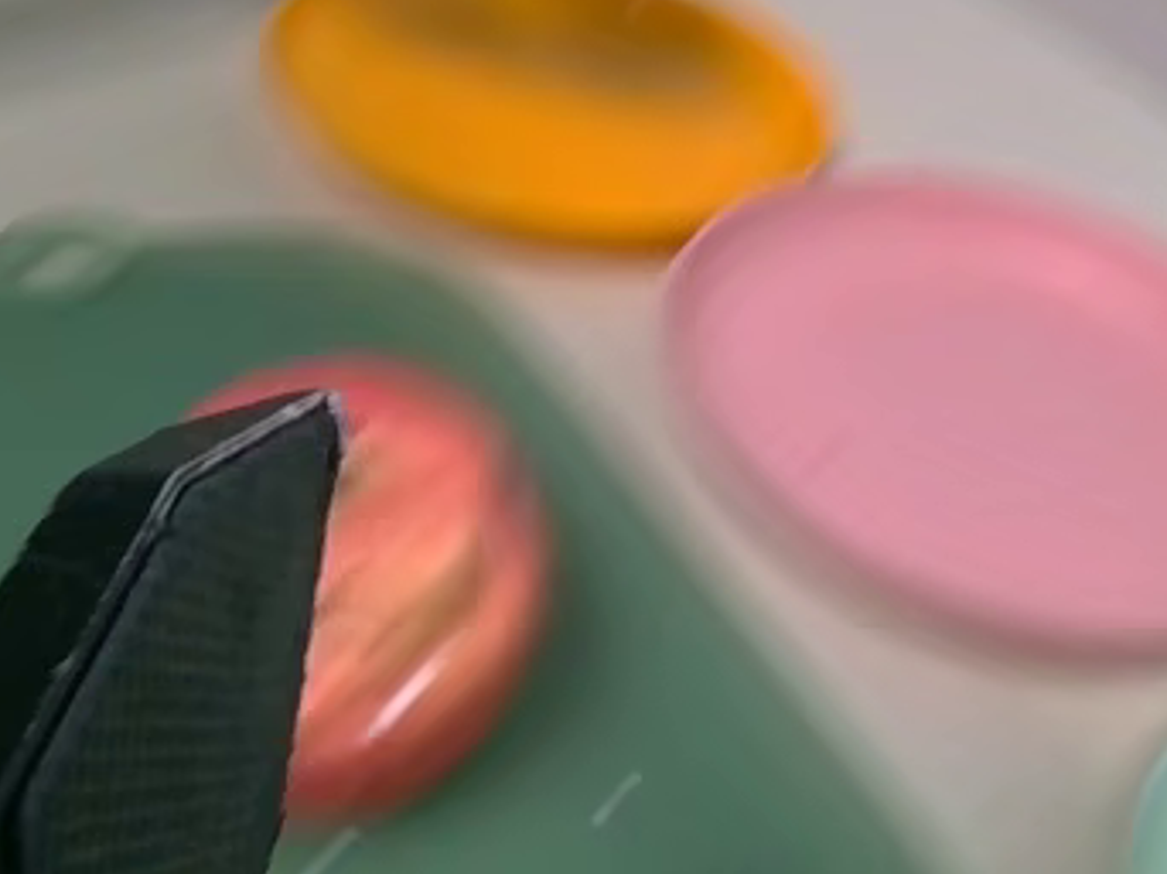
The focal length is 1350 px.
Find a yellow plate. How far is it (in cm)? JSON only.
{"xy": [534, 97], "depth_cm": 48.0}
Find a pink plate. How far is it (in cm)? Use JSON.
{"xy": [974, 380], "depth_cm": 39.5}
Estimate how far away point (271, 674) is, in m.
0.09
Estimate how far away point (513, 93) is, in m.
0.48
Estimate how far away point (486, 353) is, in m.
0.36
